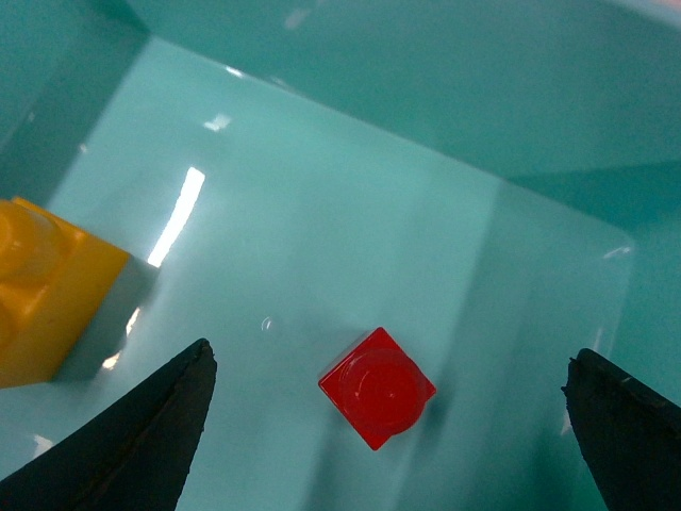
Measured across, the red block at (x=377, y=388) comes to 27 mm.
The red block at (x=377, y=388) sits 130 mm from the camera.
